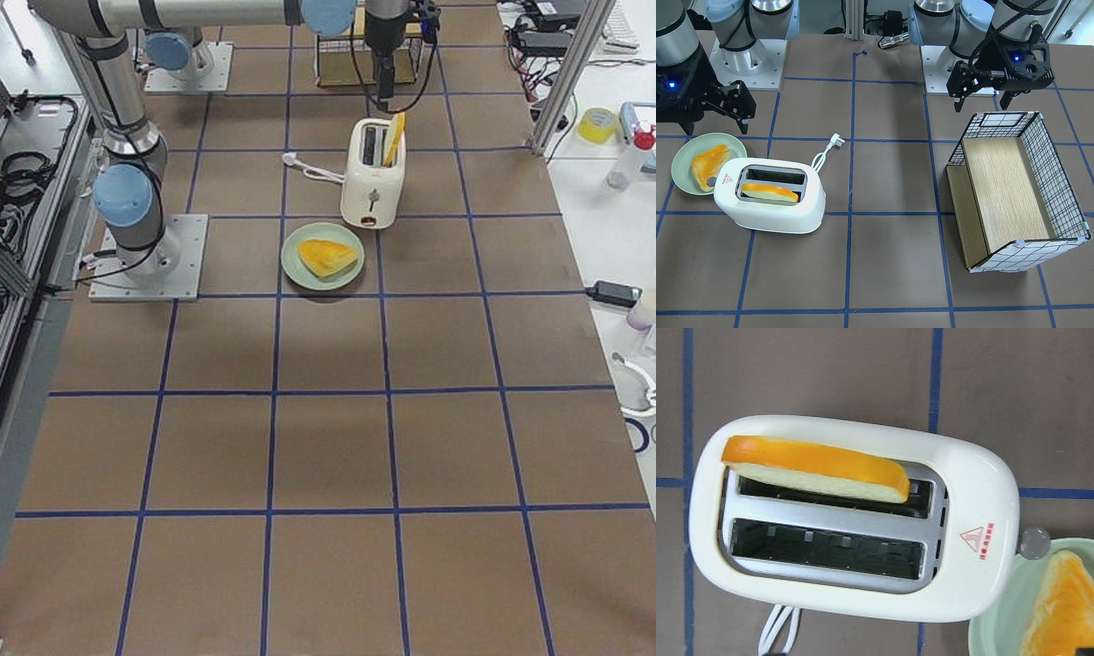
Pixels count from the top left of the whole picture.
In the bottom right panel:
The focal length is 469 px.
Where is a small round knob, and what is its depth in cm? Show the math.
Location: (1033, 542)
Edge pixels: (1034, 527), (1034, 559)
Apparent size = 559 − 527 = 32 px
True size ≈ 2.2 cm
Depth = focal length × true size / apparent size = 469 × 2.2 / 32 = 32.2 cm
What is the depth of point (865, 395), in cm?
46.8
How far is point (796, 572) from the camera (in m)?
0.320
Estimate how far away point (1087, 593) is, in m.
0.447
